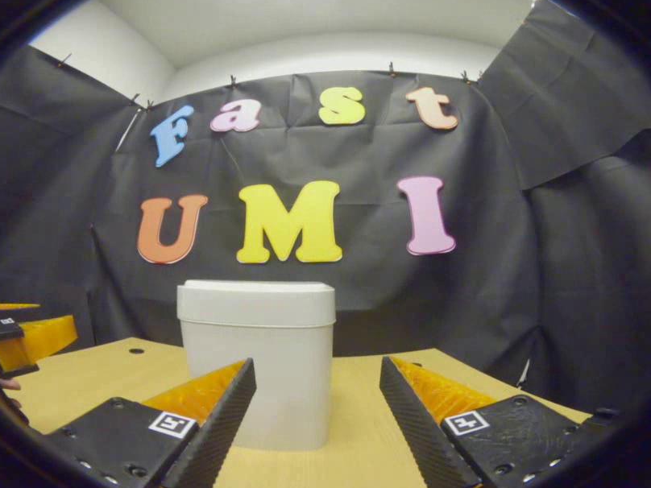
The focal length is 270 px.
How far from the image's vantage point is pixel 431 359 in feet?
2.143

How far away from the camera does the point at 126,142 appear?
95.2 centimetres

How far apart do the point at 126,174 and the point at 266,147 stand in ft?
2.347

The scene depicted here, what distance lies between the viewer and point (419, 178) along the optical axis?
31.82 inches

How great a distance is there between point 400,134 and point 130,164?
1.228 m

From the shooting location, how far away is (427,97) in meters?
0.858

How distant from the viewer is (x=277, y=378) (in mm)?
256

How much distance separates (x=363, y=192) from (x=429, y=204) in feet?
0.736

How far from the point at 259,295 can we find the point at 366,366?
549 millimetres

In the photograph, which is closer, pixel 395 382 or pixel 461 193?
pixel 395 382

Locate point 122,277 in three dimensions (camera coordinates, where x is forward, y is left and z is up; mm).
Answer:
(797, 822, -147)

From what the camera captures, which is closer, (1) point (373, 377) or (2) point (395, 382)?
(2) point (395, 382)

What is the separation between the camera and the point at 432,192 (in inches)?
31.15

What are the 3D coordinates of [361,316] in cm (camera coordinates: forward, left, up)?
(75.9, -11.1, -25.1)

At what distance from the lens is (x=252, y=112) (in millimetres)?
949

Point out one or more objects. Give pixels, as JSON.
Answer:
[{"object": "desk", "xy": [356, 451]}]

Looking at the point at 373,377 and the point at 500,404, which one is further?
the point at 373,377

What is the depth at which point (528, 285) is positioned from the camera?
0.683 m
